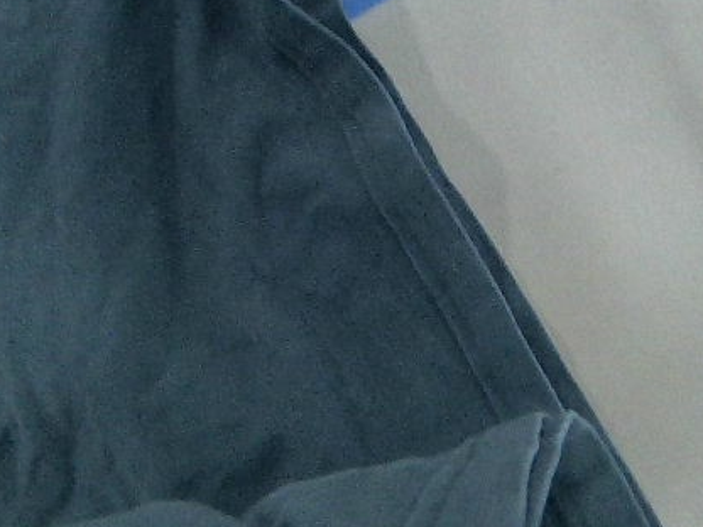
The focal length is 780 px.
[request] distance from camera to the surface at (668, 470) in centimetres? Return JSON.
[reply] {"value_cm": 28.2}
[request] Depth estimate for the surface at (384, 29), please. [centimetres] Return JSON.
[reply] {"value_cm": 27.6}
[request] What is the distance between the surface at (291, 38) and the surface at (139, 492), measured point to point in centimetres? Return JSON.
[reply] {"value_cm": 19.2}
[request] Can you tell if the surface at (614, 445) is more than 50 centimeters away from the camera? Return JSON.
[reply] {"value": false}
[request] please estimate depth for the surface at (551, 122)
[centimetres] Return JSON.
[reply] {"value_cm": 27.1}
[request] From the camera, how far is the surface at (291, 38) in centimetres? Return JSON.
[reply] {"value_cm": 27.6}
[request] depth of the surface at (139, 492)
[centimetres] Return JSON.
[reply] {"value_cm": 32.1}
